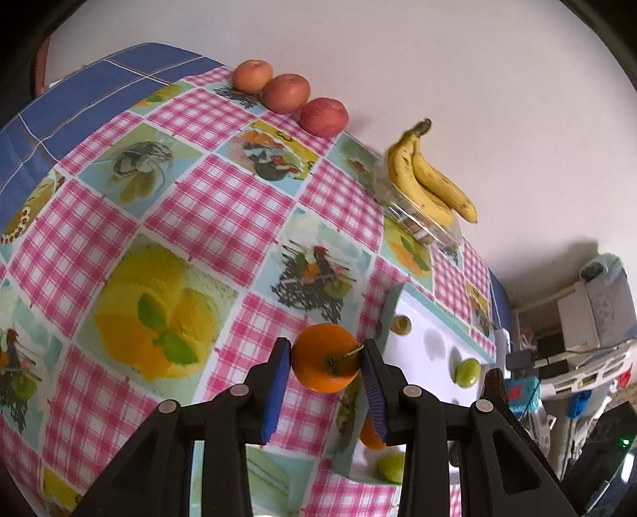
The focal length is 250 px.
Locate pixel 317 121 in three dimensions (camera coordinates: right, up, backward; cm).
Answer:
(-0.9, 24.8, -32.3)

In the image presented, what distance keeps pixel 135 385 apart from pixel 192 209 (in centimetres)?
16.7

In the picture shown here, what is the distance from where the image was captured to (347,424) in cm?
21.3

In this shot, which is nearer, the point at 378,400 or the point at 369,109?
the point at 378,400

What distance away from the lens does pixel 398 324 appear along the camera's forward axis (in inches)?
10.64

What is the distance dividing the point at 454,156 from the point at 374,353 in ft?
1.52

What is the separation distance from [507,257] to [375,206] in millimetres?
446

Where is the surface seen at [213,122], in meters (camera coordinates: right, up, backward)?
(-0.145, 0.209, -0.251)

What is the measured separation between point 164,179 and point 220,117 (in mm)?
136

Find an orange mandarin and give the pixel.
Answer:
(326,357)

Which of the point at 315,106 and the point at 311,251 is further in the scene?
the point at 315,106

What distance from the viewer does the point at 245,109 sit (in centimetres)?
29.6

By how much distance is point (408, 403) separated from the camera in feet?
0.22

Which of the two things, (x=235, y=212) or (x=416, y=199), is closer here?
(x=235, y=212)

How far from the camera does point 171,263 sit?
0.597 ft

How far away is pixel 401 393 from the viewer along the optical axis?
0.235ft

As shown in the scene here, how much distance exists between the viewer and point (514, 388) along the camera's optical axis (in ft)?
1.34

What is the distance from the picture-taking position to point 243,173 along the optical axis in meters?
0.25
